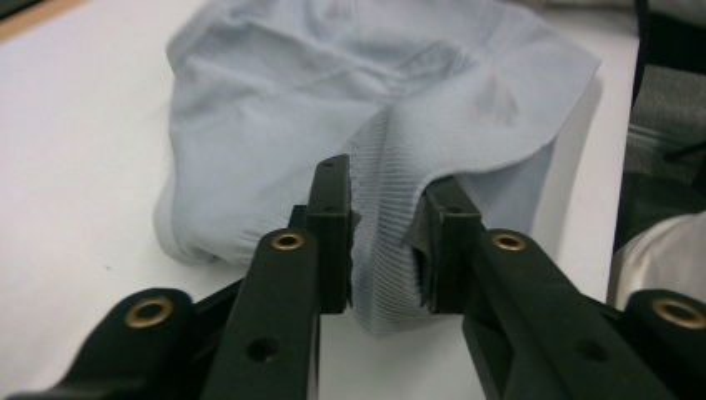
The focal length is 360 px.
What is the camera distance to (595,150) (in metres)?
0.220

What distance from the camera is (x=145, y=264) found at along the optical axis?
0.612 feet

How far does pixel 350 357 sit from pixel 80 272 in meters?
0.146

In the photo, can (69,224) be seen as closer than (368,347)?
No

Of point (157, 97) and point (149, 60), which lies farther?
point (149, 60)

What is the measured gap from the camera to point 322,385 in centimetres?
14.8

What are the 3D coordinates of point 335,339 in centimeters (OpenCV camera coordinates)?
(-0.8, 6.1, 16.0)

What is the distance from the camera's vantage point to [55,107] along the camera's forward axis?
0.270 meters

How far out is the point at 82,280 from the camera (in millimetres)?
182

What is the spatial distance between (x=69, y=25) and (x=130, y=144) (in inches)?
8.21

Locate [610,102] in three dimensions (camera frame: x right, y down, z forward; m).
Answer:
(0.177, -0.067, 0.246)

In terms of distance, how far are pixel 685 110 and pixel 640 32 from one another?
103.9 cm

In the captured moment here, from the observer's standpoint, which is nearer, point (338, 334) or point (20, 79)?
point (338, 334)

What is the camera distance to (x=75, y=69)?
0.301 meters

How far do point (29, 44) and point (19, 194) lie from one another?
0.198 metres

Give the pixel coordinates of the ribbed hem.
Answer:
(383, 250)

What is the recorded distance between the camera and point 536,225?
0.621ft

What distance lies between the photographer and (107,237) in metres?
0.197
